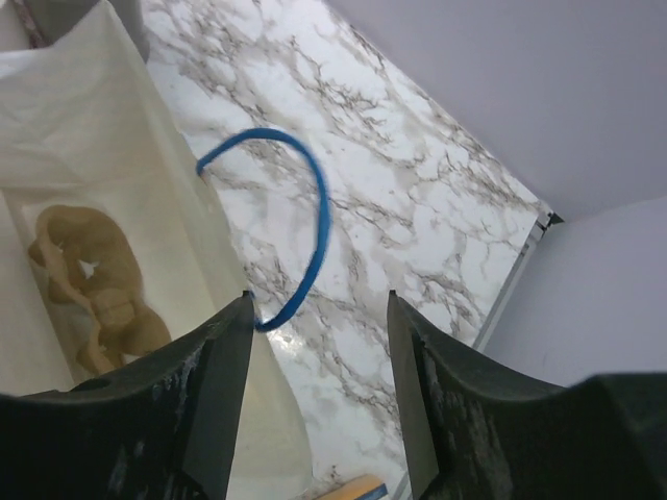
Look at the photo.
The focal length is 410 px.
To reach the brown cup carrier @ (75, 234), the hand has to go left.
The camera is separated from the brown cup carrier by 41 centimeters.
